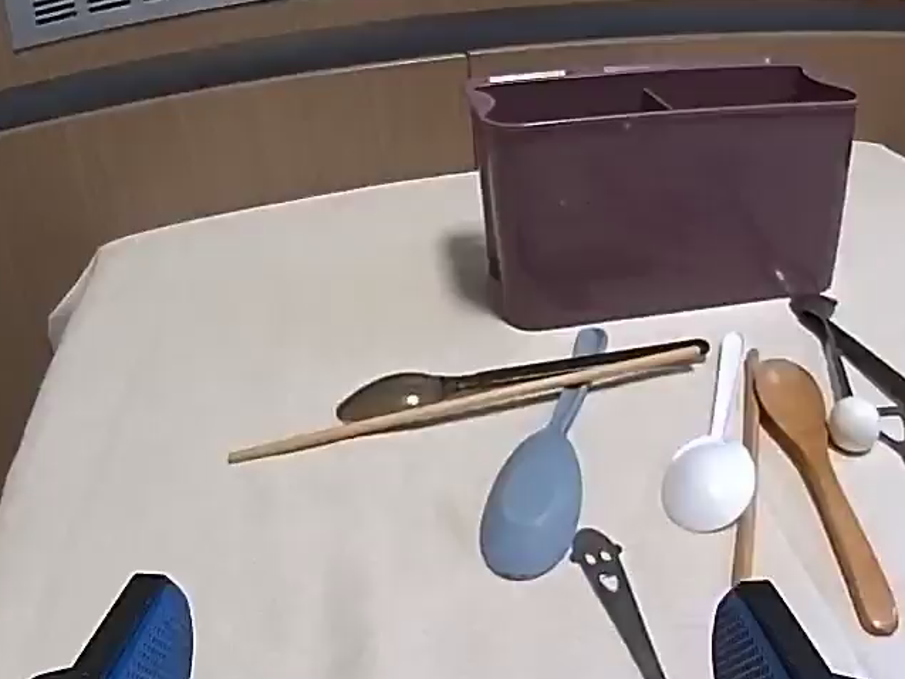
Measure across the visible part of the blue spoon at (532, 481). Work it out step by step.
Physical size ≈ 3.1 cm
Opposite edges: (496, 476), (582, 488)
Size in pixels = √((582 − 496)² + (488 − 476)²) = 87 px
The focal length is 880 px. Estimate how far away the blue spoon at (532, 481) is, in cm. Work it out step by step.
Distance from the camera = focal length × physical size ÷ size in pixels = 880 × 3.1 ÷ 87 = 31.4 cm
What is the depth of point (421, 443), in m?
0.353
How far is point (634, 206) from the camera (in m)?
0.393
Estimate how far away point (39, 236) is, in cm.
57.6
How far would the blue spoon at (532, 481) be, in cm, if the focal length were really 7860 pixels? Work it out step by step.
Distance from the camera = focal length × physical size ÷ size in pixels = 7860 × 3.1 ÷ 87 = 280.1 cm
